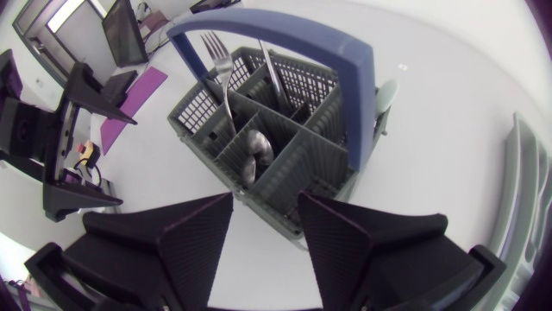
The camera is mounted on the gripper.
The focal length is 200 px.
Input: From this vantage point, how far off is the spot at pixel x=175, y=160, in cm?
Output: About 35.7 centimeters.
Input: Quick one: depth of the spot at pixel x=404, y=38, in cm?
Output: About 33.4 centimeters.
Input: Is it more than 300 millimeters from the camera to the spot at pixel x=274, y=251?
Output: Nope.
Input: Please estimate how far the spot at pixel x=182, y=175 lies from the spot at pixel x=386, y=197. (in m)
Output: About 0.331 meters.
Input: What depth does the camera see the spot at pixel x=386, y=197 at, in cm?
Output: About 21.2 centimeters.
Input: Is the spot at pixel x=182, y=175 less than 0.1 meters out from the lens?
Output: Nope.
